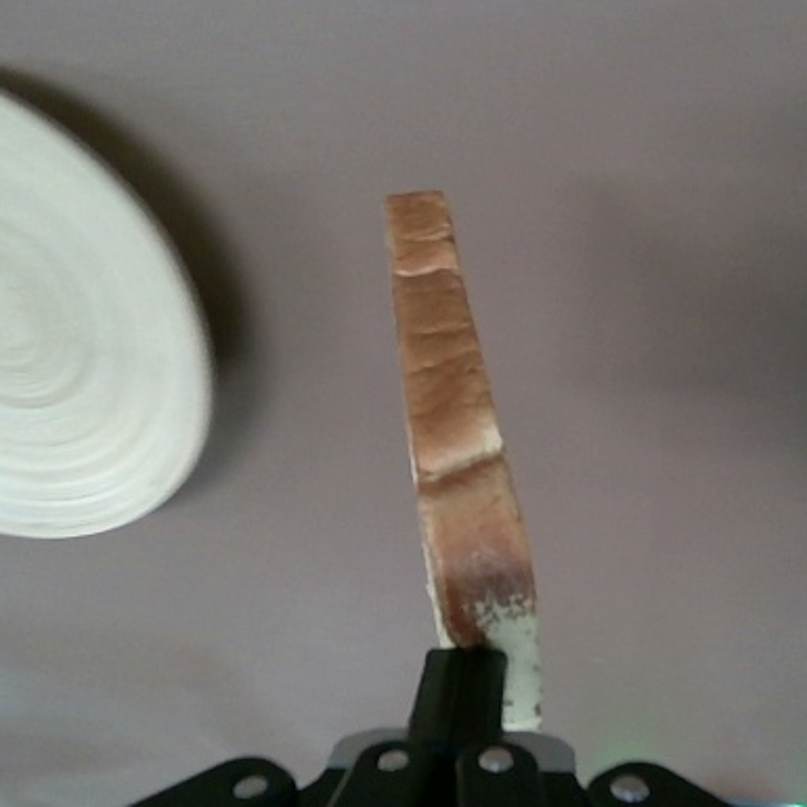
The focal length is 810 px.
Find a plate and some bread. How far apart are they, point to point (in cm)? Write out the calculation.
Plate: pixel (30, 357), depth ≈ 49.9 cm
Bread: pixel (478, 556), depth ≈ 15.1 cm
Difference across the image ≈ 30.3 cm
Depth difference = 49.9 - 15.1 = 34.8 cm
Straight-line distance = √(difference across the image² + depth difference²) = √(30.3² + 34.8²) = 46.1 cm
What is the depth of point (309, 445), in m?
0.52
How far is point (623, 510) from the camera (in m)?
0.51
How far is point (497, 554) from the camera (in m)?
0.15
